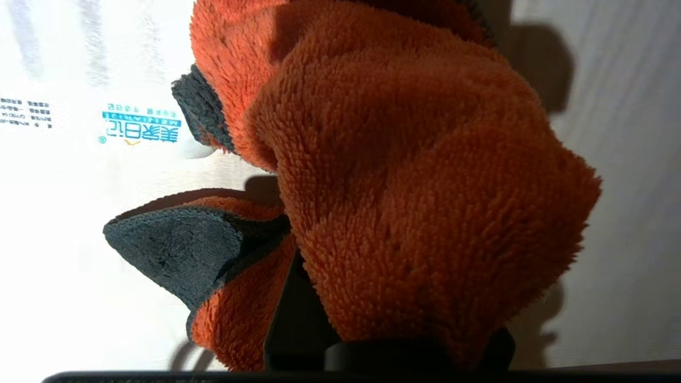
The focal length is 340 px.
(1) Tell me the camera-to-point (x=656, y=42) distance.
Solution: 14.4 cm
